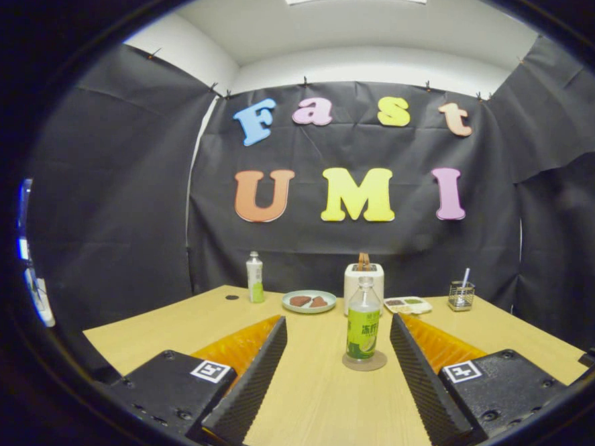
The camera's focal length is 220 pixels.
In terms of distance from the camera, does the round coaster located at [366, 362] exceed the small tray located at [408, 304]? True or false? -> false
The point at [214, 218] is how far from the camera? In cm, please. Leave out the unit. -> 106.2
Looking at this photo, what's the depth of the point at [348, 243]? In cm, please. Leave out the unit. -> 94.2
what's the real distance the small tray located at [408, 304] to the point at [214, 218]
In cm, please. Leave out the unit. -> 98.5
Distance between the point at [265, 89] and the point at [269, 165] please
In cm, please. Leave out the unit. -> 69.6
